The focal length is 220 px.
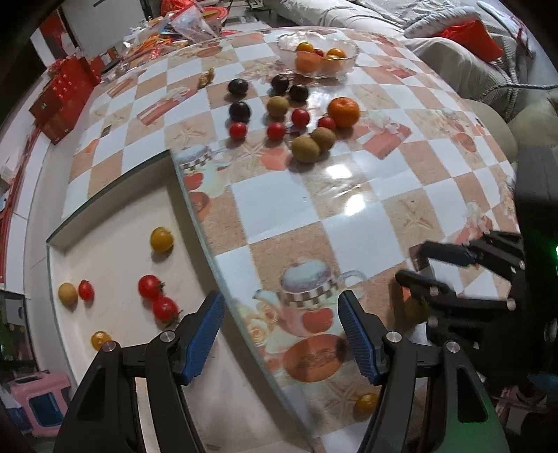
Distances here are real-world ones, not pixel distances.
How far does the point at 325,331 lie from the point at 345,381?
51 millimetres

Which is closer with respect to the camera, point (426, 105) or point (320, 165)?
point (320, 165)

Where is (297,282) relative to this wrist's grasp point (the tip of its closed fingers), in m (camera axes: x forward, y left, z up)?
(0.043, -0.013, -0.001)

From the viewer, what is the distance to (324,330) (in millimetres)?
162

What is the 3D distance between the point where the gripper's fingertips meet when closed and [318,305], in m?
0.053

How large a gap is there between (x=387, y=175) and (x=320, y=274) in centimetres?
13.0

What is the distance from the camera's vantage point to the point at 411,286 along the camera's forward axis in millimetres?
147

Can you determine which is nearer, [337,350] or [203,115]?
[337,350]

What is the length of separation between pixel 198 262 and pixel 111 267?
106 mm

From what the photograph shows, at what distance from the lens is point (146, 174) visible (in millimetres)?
180

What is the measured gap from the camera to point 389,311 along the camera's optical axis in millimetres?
166

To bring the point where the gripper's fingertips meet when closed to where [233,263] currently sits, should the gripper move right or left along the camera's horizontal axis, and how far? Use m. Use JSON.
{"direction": "left", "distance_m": 0.040}

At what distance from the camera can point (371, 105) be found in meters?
0.240

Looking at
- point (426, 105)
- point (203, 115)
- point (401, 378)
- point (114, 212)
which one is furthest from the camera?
point (426, 105)

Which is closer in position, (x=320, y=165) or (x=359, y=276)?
(x=359, y=276)

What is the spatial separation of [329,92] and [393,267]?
24.4 cm

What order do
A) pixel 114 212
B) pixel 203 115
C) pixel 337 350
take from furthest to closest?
pixel 203 115 → pixel 114 212 → pixel 337 350

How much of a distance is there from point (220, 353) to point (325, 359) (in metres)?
0.086

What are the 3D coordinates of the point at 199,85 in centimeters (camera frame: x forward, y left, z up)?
(25.4, 12.6, 23.6)

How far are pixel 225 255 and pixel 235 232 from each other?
2.2cm

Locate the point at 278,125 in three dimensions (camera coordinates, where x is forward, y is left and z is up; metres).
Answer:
(0.203, 0.003, 0.118)

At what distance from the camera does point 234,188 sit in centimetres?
19.9

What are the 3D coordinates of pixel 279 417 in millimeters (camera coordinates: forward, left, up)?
(135, 1, -151)

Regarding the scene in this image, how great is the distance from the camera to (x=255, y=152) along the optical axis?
0.694ft

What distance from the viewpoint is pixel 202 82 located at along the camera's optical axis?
243mm

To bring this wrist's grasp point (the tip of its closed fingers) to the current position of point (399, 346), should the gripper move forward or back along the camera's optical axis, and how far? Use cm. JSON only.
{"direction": "back", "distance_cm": 6.5}

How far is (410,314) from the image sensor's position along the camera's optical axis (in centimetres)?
15.2
